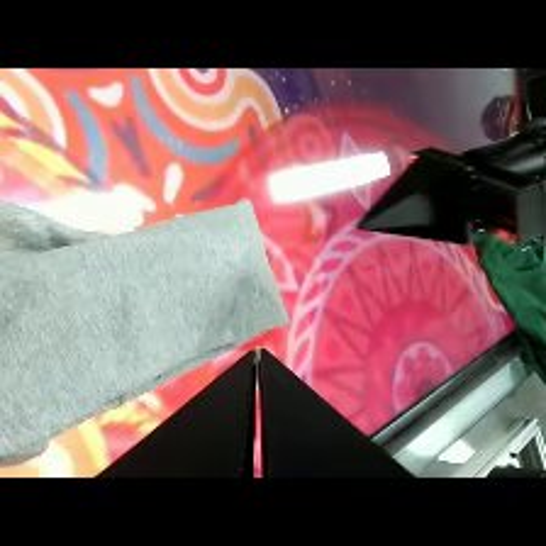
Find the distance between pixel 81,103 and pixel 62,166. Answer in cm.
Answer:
6.2 cm
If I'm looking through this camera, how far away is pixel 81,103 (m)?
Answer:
Close to 0.497 m.
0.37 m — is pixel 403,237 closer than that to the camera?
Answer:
No
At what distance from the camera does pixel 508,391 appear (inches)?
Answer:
The camera is 35.1 in from pixel 508,391.
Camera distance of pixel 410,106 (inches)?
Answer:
32.8 in.
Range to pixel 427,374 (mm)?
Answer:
I'd say 778 mm.
